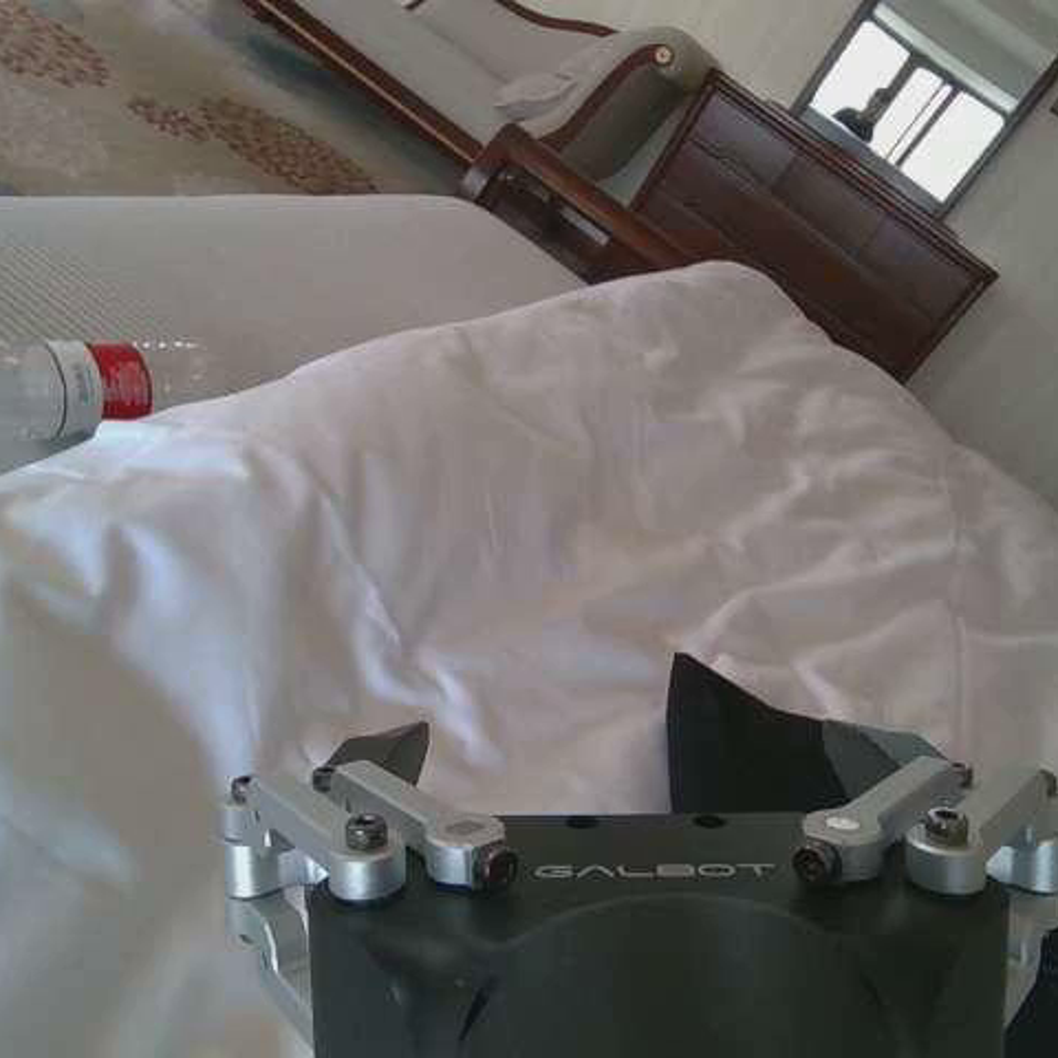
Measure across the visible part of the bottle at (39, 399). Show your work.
Actual size ≈ 6.2 cm
Opposite edges: (37, 343), (41, 439)
Size in pixels = √((41 − 37)² + (439 − 343)²) = 96 px
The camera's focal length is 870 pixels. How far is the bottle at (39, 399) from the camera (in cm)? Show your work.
Depth = focal length × actual size ÷ size in pixels = 870 × 6.2 ÷ 96 = 56.2 cm
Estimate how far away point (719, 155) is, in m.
2.915
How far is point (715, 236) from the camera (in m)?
3.007
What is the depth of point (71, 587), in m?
0.270
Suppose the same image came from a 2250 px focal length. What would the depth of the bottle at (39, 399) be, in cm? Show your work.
Depth = focal length × actual size ÷ size in pixels = 2250 × 6.2 ÷ 96 = 145.3 cm
